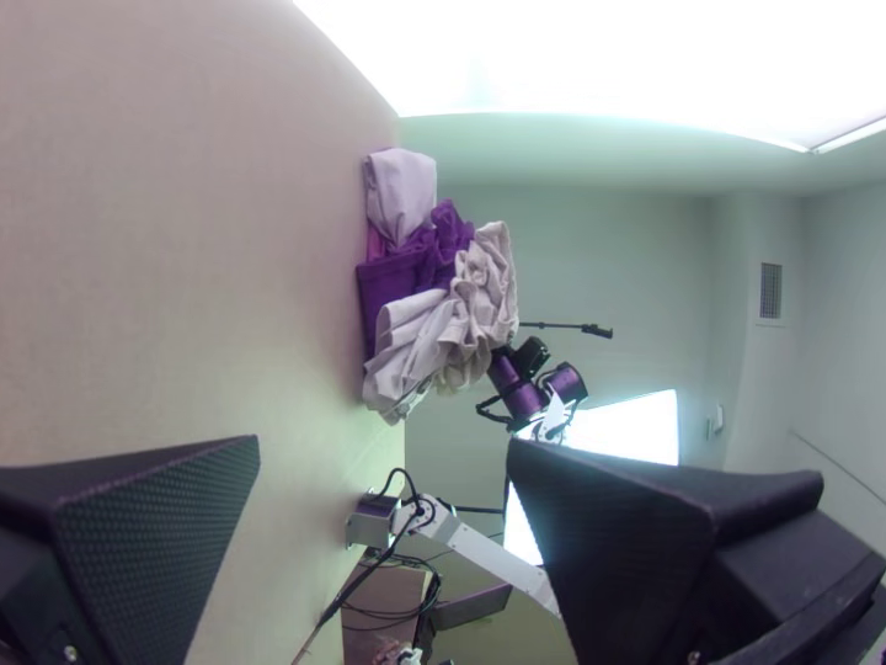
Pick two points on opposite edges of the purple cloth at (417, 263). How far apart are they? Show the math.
Physical size ≈ 19.9 cm
Edges: (361, 314), (464, 222)
Size in the image = √((464 − 361)² + (314 − 222)²) = 138 px
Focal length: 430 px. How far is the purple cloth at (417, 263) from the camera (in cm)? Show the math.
Distance from the camera = focal length × physical size / size in the image = 430 × 19.9 / 138 = 62.0 cm
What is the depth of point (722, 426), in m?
1.48
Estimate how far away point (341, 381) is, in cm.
54.3
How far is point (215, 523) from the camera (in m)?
0.08
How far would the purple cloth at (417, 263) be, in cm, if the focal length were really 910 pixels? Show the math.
Distance from the camera = focal length × physical size / size in the image = 910 × 19.9 / 138 = 131.2 cm
